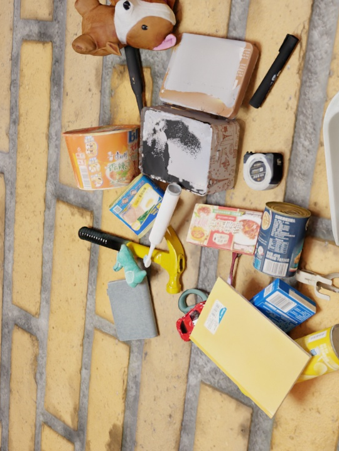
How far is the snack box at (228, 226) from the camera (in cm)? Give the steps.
Edge pixels: (190, 222), (259, 233)
Actual size: about 12.4 cm
Apparent size = sqrt((259 - 190)^2 + (233 - 222)^2) = 70 px
Focal length: about 580 px
Distance = focal length * actual size / apparent size = 580 * 12.4 / 70 = 102.7 cm
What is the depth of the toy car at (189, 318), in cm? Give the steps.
Edge pixels: (202, 301), (185, 341)
Actual size: about 8.1 cm
Apparent size = sqrt((202 - 185)^2 + (341 - 301)^2) = 43 px
Distance = focal length * actual size / apparent size = 580 * 8.1 / 43 = 109.3 cm
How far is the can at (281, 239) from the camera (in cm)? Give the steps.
Edge pixels: (289, 203), (271, 276)
Actual size: about 12.4 cm
Apparent size = sqrt((289 - 271)^2 + (276 - 203)^2) = 75 px
Distance = focal length * actual size / apparent size = 580 * 12.4 / 75 = 95.9 cm
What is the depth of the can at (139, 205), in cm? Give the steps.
Edge pixels: (158, 186), (124, 224)
Actual size: about 9.9 cm
Apparent size = sqrt((158 - 124)^2 + (224 - 186)^2) = 51 px
Distance = focal length * actual size / apparent size = 580 * 9.9 / 51 = 112.6 cm
